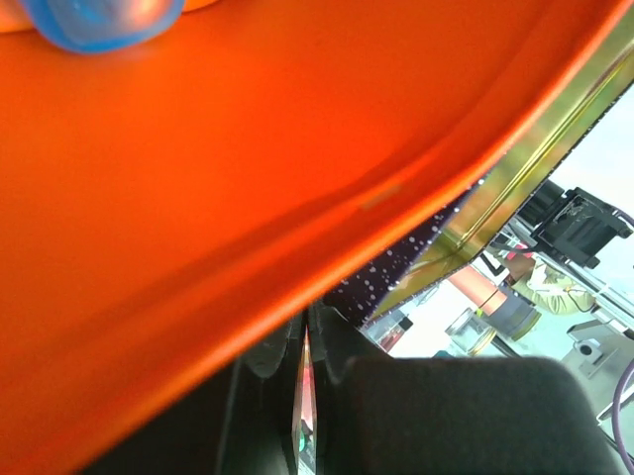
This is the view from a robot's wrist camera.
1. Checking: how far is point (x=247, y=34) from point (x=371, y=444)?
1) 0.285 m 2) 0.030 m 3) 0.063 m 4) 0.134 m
3
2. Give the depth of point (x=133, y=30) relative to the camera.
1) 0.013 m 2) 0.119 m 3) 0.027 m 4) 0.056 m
4
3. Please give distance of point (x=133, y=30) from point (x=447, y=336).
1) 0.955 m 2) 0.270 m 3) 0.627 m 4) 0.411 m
1
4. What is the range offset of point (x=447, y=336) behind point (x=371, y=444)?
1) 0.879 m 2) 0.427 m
1
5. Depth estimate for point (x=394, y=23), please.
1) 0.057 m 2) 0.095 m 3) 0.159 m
1
